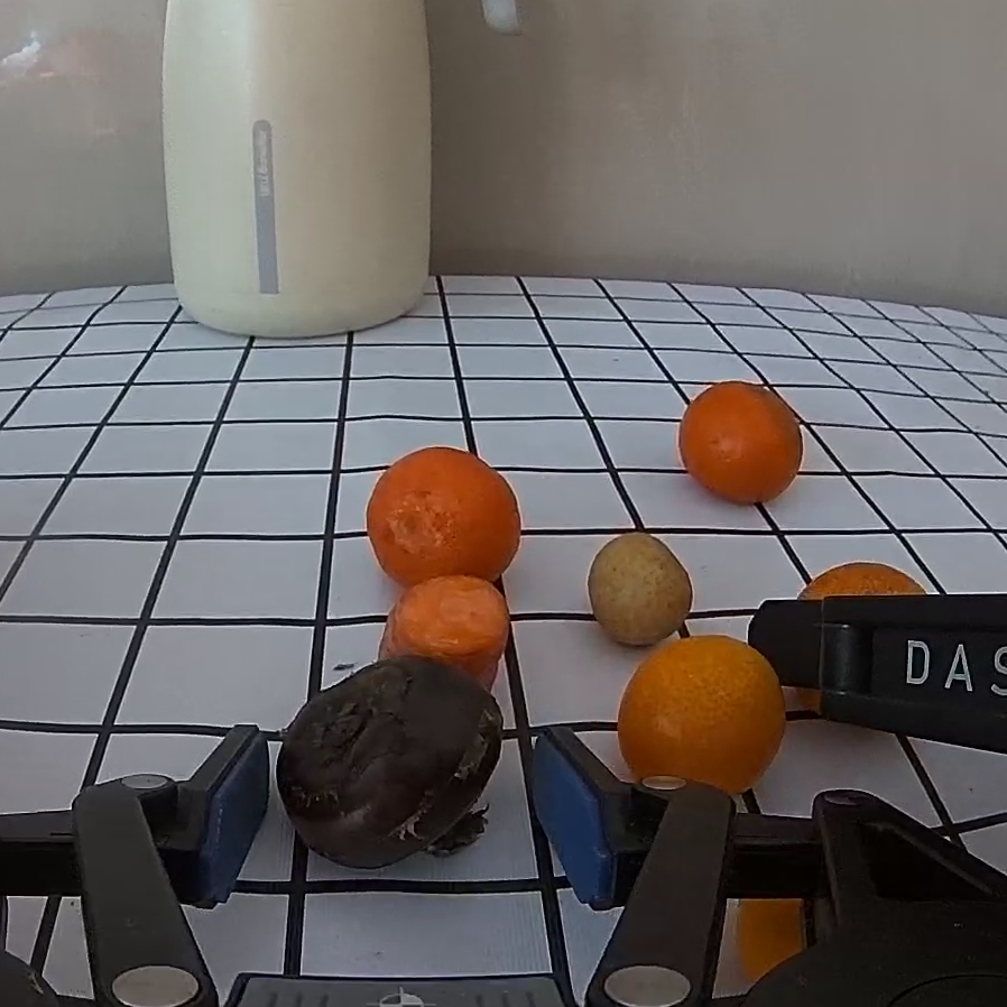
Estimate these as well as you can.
Which direction, right or left, should a viewer glance to move from the black grid over to the dark wrinkled fruit located at (x=387, y=763) in this picture?
right
In a y-up frame laid over the photo, is the y component of the offset vector from the small tan fruit located at (x=641, y=591) toward the dark wrinkled fruit located at (x=387, y=763) negative or positive?
negative
With the camera looking straight north, which compass direction, east or west, leads from the small tan fruit located at (x=641, y=591) toward the dark wrinkled fruit located at (x=387, y=763)?
west
To stretch a string straight from the camera to one object, which needs the longer string, the dark wrinkled fruit located at (x=387, y=763) or the black grid?
the black grid
If the robot visits the small tan fruit located at (x=641, y=591) first and then the black grid, which way does it travel between them, left or right?
left
